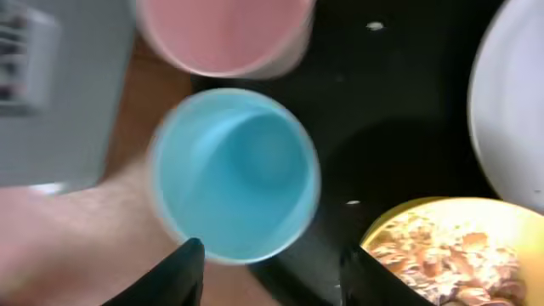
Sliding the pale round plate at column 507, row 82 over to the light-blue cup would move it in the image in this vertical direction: down.
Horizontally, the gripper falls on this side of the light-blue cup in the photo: right
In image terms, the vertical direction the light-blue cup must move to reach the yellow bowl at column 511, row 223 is down.
